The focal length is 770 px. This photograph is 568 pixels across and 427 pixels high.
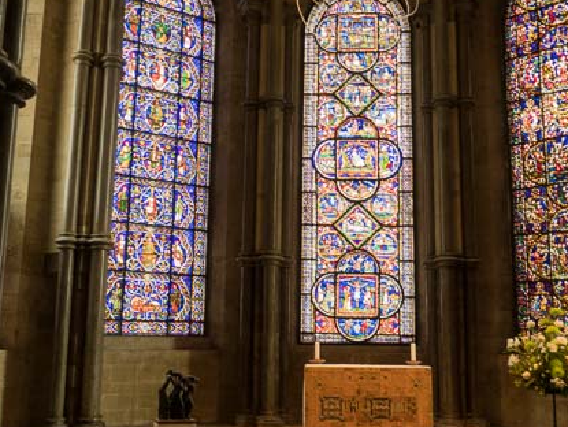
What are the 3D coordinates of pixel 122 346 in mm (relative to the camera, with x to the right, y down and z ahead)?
(-2472, 2042, 11892)

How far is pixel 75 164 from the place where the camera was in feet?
36.0

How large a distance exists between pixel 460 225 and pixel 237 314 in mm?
3968

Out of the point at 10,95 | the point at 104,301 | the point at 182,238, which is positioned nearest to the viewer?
the point at 10,95

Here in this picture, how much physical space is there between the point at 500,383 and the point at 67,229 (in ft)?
23.3

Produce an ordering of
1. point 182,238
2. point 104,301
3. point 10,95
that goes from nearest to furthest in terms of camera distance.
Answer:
point 10,95 → point 104,301 → point 182,238

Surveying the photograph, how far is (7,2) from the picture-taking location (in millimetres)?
5238

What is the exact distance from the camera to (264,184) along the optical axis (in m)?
12.9

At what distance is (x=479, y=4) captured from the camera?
535 inches

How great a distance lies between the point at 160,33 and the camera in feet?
43.7

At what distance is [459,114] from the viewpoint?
1290 centimetres

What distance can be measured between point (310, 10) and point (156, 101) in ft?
11.2

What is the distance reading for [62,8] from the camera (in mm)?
11718

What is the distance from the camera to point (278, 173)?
42.4 ft

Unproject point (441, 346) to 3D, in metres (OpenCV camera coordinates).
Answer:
(2.50, 2.12, 12.26)

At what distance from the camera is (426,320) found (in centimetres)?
1276

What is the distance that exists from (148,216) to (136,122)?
1.57m

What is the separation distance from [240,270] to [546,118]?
5.70m

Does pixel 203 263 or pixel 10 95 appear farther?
pixel 203 263

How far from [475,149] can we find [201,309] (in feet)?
17.7

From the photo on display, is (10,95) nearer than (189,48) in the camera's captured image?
Yes

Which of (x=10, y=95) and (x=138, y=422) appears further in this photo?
(x=138, y=422)

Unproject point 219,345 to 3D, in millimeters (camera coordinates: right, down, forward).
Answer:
(-1069, 2195, 12894)
